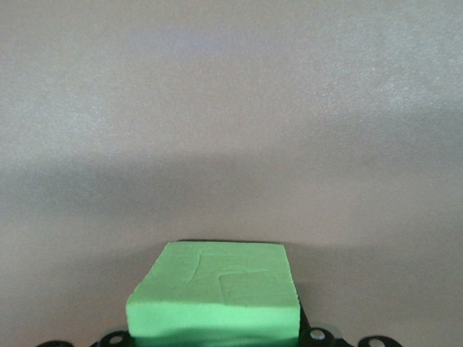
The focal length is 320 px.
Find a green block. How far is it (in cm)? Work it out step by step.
Location: (213, 313)
Opposite edges: (127, 312), (299, 312)
Apparent span = 299 − 127 = 172 px
Physical span ≈ 5.8 cm
Distance from the camera = focal length × physical span / apparent span = 320 × 5.8 / 172 = 10.8 cm
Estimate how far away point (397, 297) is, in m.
0.17
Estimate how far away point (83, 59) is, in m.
0.15
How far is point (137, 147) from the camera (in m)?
0.16
